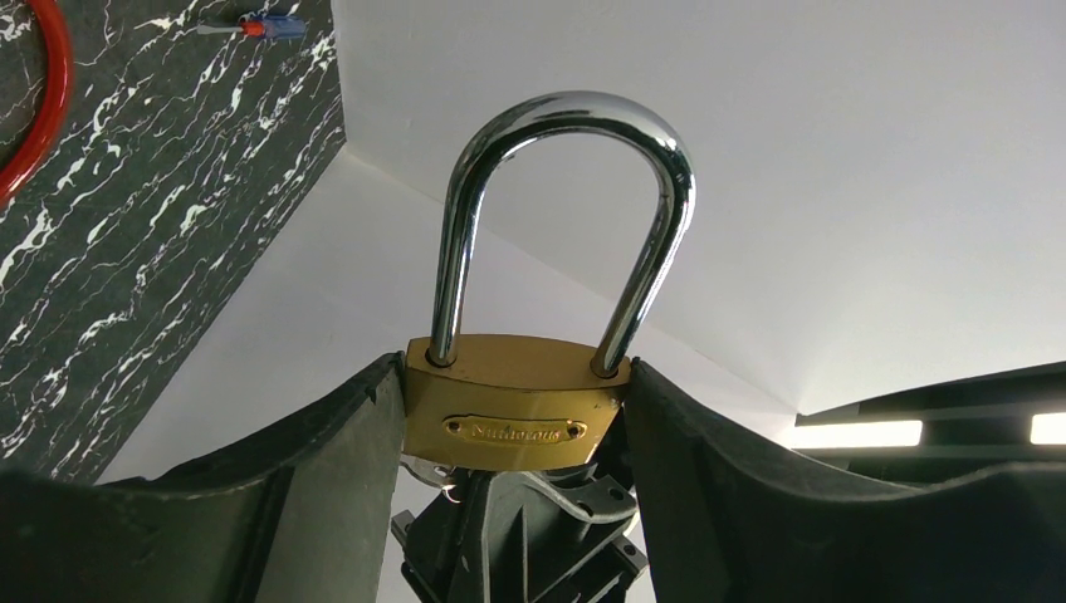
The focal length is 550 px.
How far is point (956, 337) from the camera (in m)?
0.684
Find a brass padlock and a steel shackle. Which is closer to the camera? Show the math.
Brass padlock: at (512, 402), depth ≈ 13.1 cm
Steel shackle: at (565, 112), depth ≈ 9.3 cm
Comparison: 9.3 < 13.1
Closer to the camera: steel shackle
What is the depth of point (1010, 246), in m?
0.543
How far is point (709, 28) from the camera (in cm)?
47.9
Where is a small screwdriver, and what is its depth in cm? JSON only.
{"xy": [275, 25], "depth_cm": 53.5}
